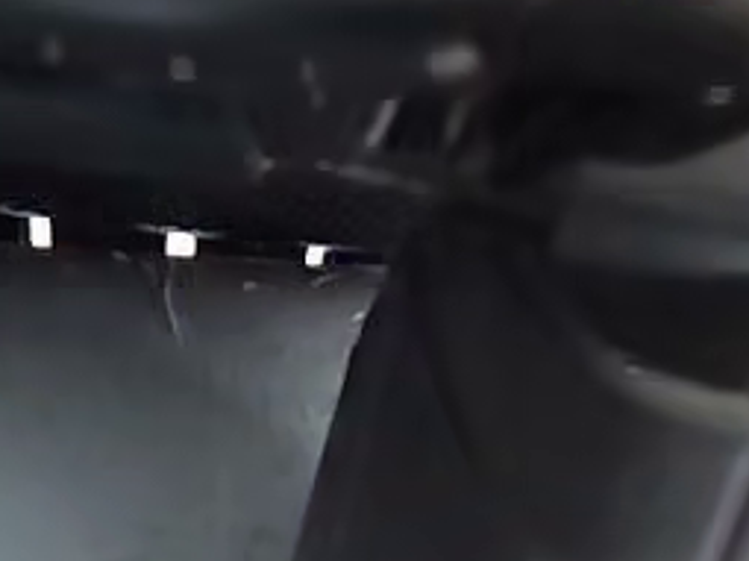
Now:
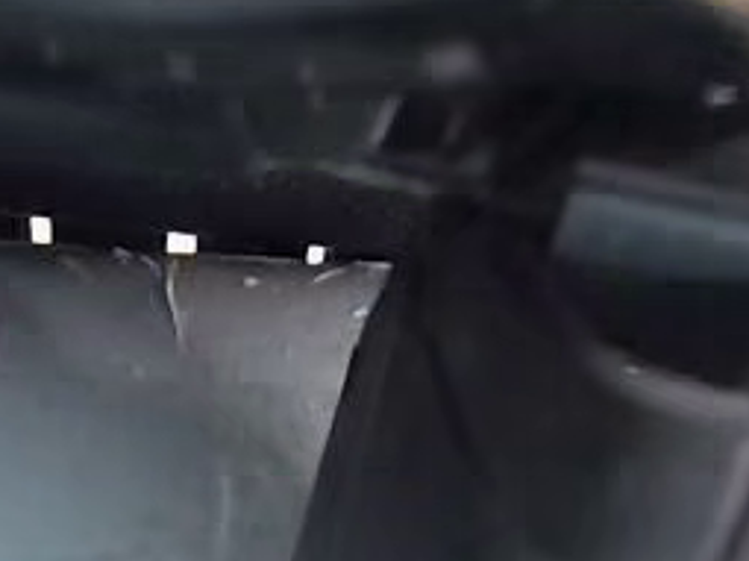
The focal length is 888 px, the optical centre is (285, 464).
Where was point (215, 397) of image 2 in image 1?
moved
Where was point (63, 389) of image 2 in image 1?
moved
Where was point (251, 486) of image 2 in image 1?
moved
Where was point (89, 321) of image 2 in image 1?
moved
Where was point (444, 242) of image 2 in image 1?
on the gripper
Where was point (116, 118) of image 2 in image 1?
on the gripper
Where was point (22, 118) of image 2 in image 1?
on the gripper
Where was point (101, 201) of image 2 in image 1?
on the gripper
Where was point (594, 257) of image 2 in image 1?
on the gripper
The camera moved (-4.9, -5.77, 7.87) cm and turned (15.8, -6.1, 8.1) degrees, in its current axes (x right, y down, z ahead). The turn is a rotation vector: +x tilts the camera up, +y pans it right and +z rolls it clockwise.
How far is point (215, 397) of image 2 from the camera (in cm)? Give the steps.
Same point in image 1: it moved, so can't triangulate
Depth ≈ 9.2 cm
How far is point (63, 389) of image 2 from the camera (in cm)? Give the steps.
Same point in image 1: it moved, so can't triangulate
Depth ≈ 9.2 cm
